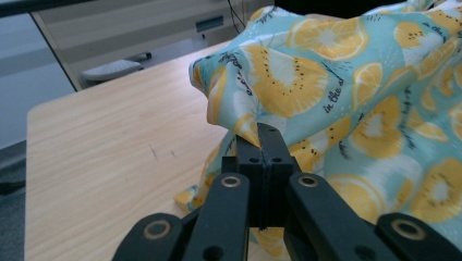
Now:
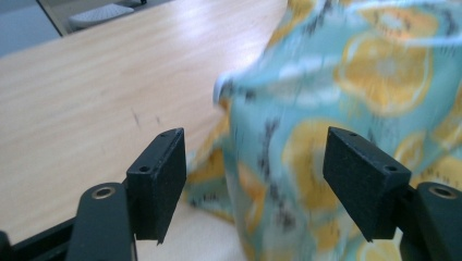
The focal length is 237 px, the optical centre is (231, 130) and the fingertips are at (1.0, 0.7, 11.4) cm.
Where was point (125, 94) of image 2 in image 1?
[143, 133]
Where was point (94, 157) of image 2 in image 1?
[119, 184]
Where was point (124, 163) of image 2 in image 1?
[145, 189]
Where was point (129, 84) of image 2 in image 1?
[146, 125]
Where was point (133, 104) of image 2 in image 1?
[150, 141]
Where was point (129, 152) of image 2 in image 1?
[149, 180]
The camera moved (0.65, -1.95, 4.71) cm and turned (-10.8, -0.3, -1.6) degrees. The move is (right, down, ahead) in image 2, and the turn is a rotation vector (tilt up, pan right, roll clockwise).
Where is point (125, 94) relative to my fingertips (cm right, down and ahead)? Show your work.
Same point in image 1: (143, 133)
Lens distortion: small
With the camera's turn undone = (143, 133) rotated by (10.8, 0.3, 1.6) degrees = (144, 85)
Shift in x = 144 - 125 = 19 px
Pixels from centre = 144 - 231 = -87 px
Depth = (focal length * move right - pixels from centre * move ahead) / shift = (237 * 0.65 - (-87) * 4.71) / 19 = (154.05 - (-409.77)) / 19 = 563.82 / 19 = 29.7 cm
Right of the camera = (x - centre x) * depth / focal length = (125 - 231) * 29.7 / 237 = -13.3 cm
Down from the camera = (y - centre y) * depth / focal length = (94 - 130) * 29.7 / 237 = -4.5 cm
From the fingertips = (right, down, depth) - fingertips = (-13.3, -4.5, 29.7) - (1.0, 0.7, 11.4) = (-14.3, -5.2, 18.3) cm
If I closed now, would that point be between the fingertips? no
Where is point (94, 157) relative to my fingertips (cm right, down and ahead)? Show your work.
Same point in image 1: (119, 184)
Lens distortion: small
With the camera's turn undone = (119, 184) rotated by (10.8, 0.3, 1.6) degrees = (122, 135)
Shift in x = 122 - 94 = 28 px
Pixels from centre = 122 - 231 = -109 px
Depth = (focal length * move right - pixels from centre * move ahead) / shift = (237 * 0.65 - (-109) * 4.71) / 28 = (154.05 - (-513.39)) / 28 = 667.44 / 28 = 23.8 cm
Right of the camera = (x - centre x) * depth / focal length = (94 - 231) * 23.8 / 237 = -13.8 cm
Down from the camera = (y - centre y) * depth / focal length = (157 - 130) * 23.8 / 237 = 2.7 cm
From the fingertips = (right, down, depth) - fingertips = (-13.8, 2.7, 23.8) - (1.0, 0.7, 11.4) = (-14.8, 2.0, 12.4) cm
If I closed now, would that point be between the fingertips? no
